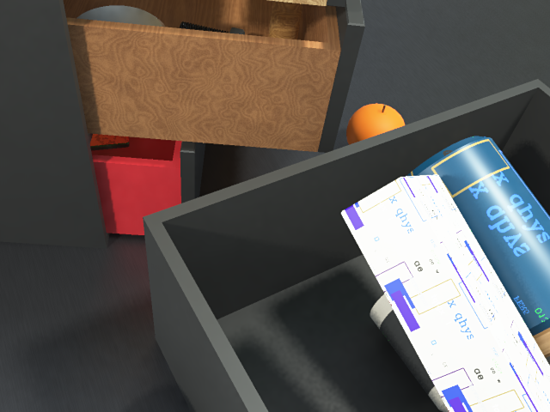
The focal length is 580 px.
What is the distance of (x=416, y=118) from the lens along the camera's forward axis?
2.428 feet

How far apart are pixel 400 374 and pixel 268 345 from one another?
119 mm

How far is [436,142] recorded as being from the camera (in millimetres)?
495

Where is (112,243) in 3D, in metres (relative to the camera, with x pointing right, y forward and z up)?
(-0.159, 0.566, -0.037)

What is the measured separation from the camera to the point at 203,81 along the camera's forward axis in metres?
0.424

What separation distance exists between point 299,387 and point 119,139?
1.062 ft

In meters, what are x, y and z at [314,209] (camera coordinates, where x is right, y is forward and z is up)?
(0.032, 0.468, -0.002)

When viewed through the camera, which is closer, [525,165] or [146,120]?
[146,120]

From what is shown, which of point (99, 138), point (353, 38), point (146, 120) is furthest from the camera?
point (99, 138)

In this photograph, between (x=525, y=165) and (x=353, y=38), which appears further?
(x=525, y=165)

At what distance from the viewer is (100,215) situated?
0.524 m

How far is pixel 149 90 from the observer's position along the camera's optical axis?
0.430m

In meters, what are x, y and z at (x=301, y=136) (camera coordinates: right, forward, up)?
(0.021, 0.466, 0.056)

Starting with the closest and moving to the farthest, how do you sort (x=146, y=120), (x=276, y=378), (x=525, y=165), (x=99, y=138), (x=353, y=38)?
(x=353, y=38) → (x=146, y=120) → (x=276, y=378) → (x=525, y=165) → (x=99, y=138)

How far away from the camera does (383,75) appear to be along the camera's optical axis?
2.598ft

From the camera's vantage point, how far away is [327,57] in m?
0.407

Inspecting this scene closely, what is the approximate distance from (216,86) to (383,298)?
0.226m

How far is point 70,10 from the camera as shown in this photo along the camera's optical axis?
0.564 m

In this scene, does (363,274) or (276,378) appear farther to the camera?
(363,274)

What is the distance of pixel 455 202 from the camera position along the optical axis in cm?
38.7

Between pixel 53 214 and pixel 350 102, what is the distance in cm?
39.8

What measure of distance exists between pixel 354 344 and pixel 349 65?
251mm

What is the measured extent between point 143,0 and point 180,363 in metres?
0.368
